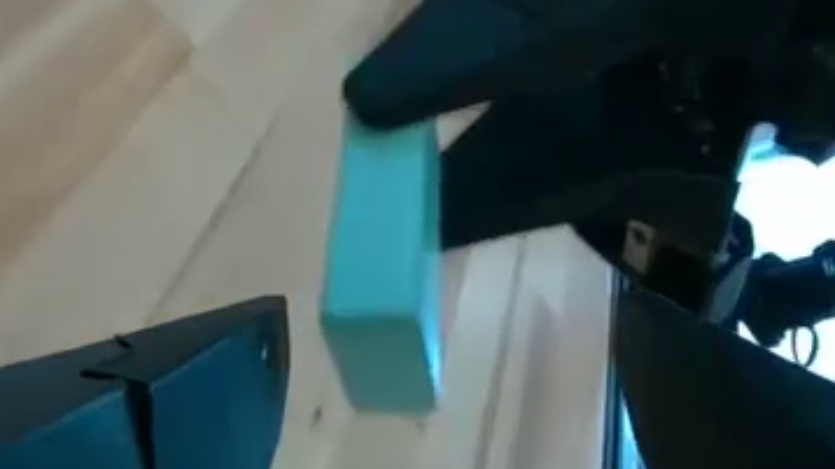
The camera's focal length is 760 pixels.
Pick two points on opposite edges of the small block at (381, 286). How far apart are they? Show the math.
Real size ≈ 4.8 cm
Opposite edges: (381, 131), (381, 411)
Size in pixels = 411 − 131 = 280 px
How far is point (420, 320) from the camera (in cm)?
11.5
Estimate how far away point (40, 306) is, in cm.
22.4
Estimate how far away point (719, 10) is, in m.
0.134
